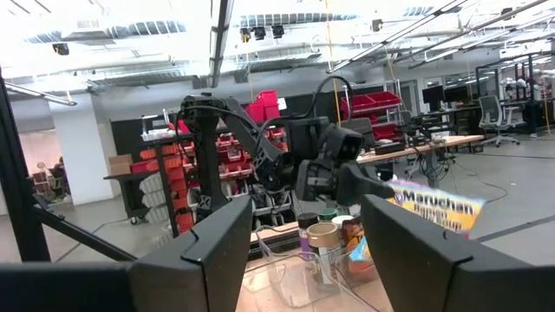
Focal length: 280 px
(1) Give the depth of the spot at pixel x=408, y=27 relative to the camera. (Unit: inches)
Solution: I'd say 190.4 inches.
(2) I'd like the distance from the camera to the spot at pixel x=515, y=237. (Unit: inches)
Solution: Estimated at 84.8 inches.
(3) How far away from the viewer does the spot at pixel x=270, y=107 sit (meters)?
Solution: Maybe 2.324 meters.
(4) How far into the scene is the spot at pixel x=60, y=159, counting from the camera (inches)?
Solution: It's 188.7 inches away.
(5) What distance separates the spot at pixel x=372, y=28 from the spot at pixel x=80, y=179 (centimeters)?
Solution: It's about 566.0 centimeters.
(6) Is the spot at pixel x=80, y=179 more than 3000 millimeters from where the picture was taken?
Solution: yes
